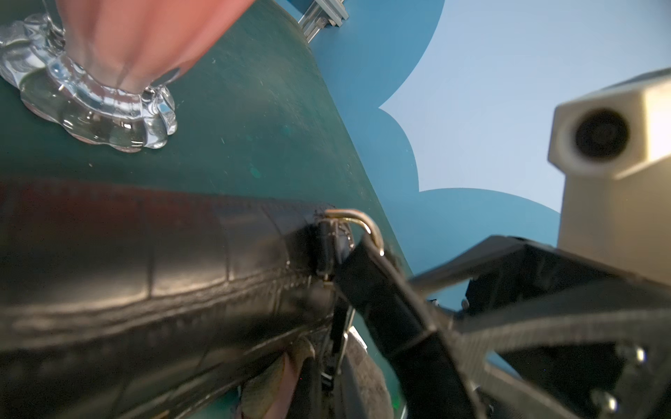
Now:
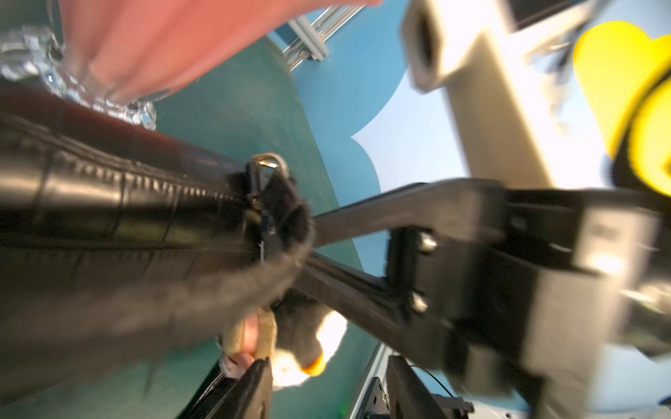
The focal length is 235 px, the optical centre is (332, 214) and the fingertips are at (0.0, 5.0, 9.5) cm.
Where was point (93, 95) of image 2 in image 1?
[102, 84]
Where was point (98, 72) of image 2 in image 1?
[102, 53]
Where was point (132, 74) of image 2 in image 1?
[138, 50]
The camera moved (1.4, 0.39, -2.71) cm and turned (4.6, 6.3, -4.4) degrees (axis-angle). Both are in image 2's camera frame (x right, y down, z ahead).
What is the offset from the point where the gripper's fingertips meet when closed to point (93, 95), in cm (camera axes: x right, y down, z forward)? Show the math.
In image 1: (102, 84)
Lens distortion: small
With the camera's turn undone = (102, 84) rotated by (-4.6, -6.3, 4.4) degrees = (69, 75)
Disparity in x = 69 - 93 = -24 px
Pixels from centre = 69 - 332 = -263 px
Depth = (focal length * move right - pixels from centre * move ahead) / disparity = (235 * 1.4 - (-263) * (-2.71)) / (-24) = (329 - 712.73) / (-24) = -383.73 / (-24) = 16.0 cm
Right of the camera: about -16.4 cm
Down from the camera: about -7.6 cm
Offset = (right, down, depth) - fingertips = (-16.4, -7.6, 16.0) - (0.0, 5.0, 9.5) = (-16.4, -12.6, 6.5) cm
Would the fingertips close on that exact spot? no
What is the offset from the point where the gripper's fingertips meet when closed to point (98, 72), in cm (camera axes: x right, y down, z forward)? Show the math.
In image 1: (102, 53)
Lens distortion: small
With the camera's turn undone = (102, 53) rotated by (-4.6, -6.3, 4.4) degrees = (75, 44)
Disparity in y = 44 - 72 = -28 px
Pixels from centre = 44 - 214 = -170 px
Depth = (focal length * move down - pixels from centre * move ahead) / disparity = (235 * 0.39 - (-170) * (-2.71)) / (-28) = (91.65 - 460.7) / (-28) = -369.05 / (-28) = 13.2 cm
Right of the camera: about -13.2 cm
Down from the camera: about -7.5 cm
Offset = (right, down, depth) - fingertips = (-13.2, -7.5, 13.2) - (0.0, 5.0, 9.5) = (-13.2, -12.5, 3.7) cm
Would the fingertips close on that exact spot? no
